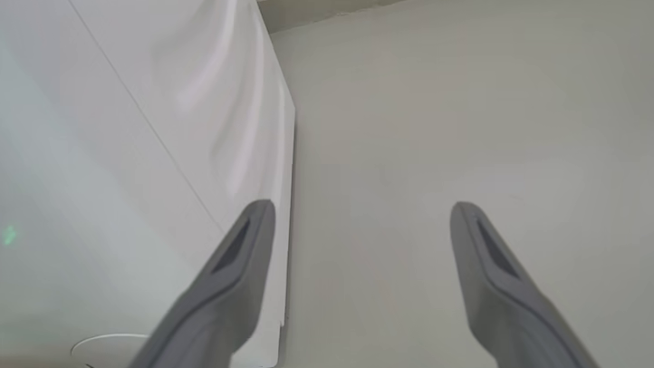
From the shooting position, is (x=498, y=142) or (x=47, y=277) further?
(x=498, y=142)

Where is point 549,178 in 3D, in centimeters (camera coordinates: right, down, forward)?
(27.7, -0.7, 53.8)

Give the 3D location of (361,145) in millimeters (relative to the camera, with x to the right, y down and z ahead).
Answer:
(54, -58, 679)

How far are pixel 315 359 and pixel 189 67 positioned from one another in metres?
0.309

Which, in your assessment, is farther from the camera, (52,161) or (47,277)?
(47,277)

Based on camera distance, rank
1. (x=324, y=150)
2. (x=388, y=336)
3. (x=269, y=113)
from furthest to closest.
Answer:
(x=324, y=150)
(x=269, y=113)
(x=388, y=336)

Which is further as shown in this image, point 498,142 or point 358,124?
point 358,124

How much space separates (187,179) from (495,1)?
0.793m

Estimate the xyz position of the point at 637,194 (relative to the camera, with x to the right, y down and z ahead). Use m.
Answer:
(0.356, 0.012, 0.488)

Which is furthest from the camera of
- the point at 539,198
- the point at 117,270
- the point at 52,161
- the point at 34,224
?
the point at 539,198

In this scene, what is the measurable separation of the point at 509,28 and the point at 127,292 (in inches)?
29.87

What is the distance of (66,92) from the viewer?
0.225 metres

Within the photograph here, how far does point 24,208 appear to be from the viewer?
26.6 centimetres

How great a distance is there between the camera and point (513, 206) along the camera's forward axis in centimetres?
52.5

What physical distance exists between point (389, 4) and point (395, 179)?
21.53 inches

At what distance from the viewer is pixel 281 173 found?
602mm

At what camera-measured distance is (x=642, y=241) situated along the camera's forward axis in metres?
0.447

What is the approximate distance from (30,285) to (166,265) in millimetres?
102

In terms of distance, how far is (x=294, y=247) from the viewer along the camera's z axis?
575 mm

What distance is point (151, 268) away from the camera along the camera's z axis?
1.024 feet

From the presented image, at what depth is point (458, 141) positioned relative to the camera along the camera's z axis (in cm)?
62.7

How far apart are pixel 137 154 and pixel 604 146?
1.786 feet

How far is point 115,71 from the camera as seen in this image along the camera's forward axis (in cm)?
26.5
